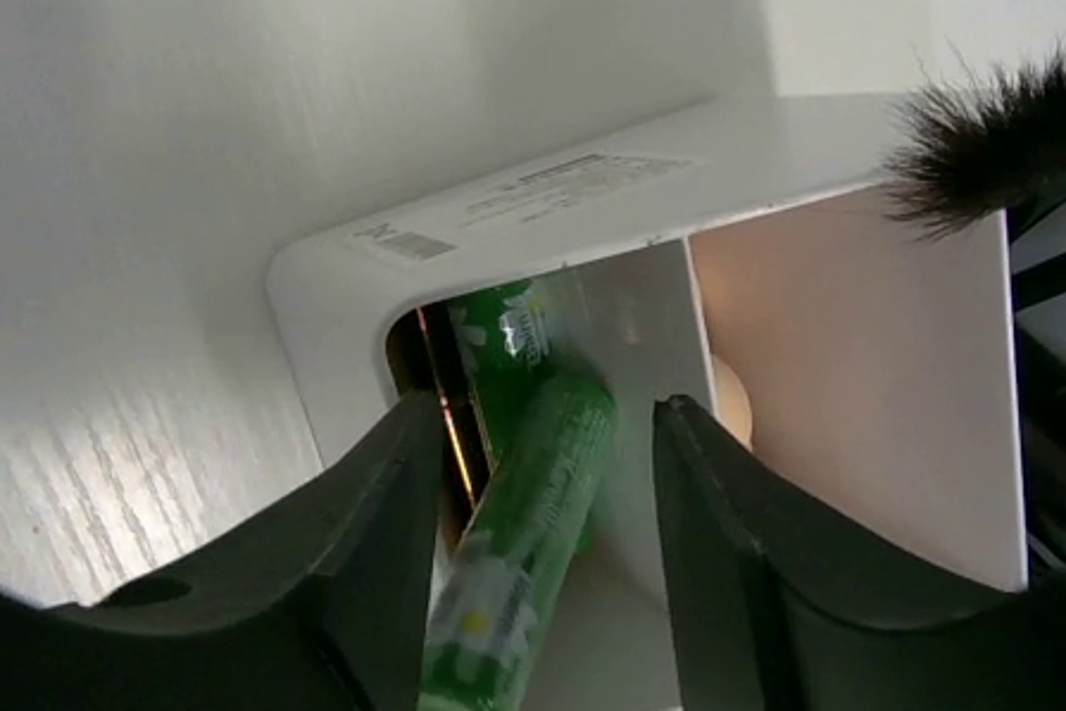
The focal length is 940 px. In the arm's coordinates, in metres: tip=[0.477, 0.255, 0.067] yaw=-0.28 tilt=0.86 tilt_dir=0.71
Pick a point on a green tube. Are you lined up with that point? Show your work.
Green tube: pixel (512, 555)
Going straight down, the gripper lands at: (357, 324)
Gap right in the picture: about -0.005 m (measured in the arm's xy plane; from this camera angle, the point appears right of the landing spot)
Gap up in the picture: about -0.023 m
Picture right, in the arm's axes = (cos(yaw), sin(yaw)) = (cos(-0.28), sin(-0.28)) = (0.961, -0.276)
Picture up, in the arm's axes = (-sin(yaw), cos(yaw)) = (0.276, 0.961)
Move = gap right * picture right + gap up * picture up = -0.005 * (0.961, -0.276) + (-0.023) * (0.276, 0.961) = (-0.011, -0.021) m
Target = tip + move = (0.477, 0.255) + (-0.011, -0.021) = (0.466, 0.234) m
Distance to move = sqrt((-0.011)^2 + (-0.021)^2) = 0.024 m
Lined up (within 0.02 m)? 0.024 >= 0.02, so no
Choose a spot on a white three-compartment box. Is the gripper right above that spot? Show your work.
White three-compartment box: pixel (572, 186)
Going straight down, the gripper lands at: (357, 324)
Gap right in the picture: about 0.032 m
Gap up in the picture: about 0.032 m
Picture right, in the arm's axes = (cos(yaw), sin(yaw)) = (cos(-0.28), sin(-0.28)) = (0.961, -0.276)
Picture up, in the arm's axes = (-sin(yaw), cos(yaw)) = (0.276, 0.961)
Move = gap right * picture right + gap up * picture up = 0.032 * (0.961, -0.276) + 0.032 * (0.276, 0.961) = (0.040, 0.022) m
Target = tip + move = (0.477, 0.255) + (0.040, 0.022) = (0.517, 0.277) m
Distance to move = sqrt(0.040^2 + 0.022^2) = 0.046 m
Lined up (within 0.02 m)? 0.046 >= 0.02, so no
